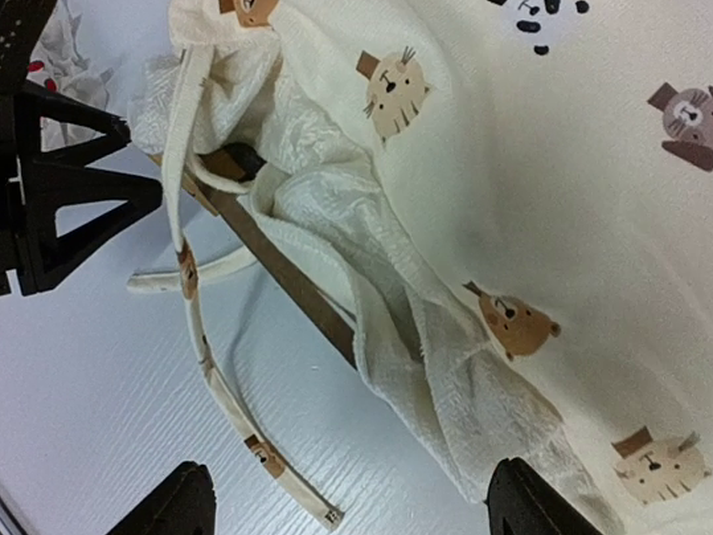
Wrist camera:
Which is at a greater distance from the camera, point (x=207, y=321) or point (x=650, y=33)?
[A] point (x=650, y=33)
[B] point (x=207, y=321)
[B]
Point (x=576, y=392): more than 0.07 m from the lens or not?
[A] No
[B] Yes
[B]
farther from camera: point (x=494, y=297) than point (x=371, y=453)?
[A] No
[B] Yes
[A]
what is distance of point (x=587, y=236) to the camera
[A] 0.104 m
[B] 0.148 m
[A]
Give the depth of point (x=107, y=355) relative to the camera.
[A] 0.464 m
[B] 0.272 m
[B]
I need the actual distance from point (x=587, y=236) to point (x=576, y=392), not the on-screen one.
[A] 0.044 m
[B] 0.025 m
[A]
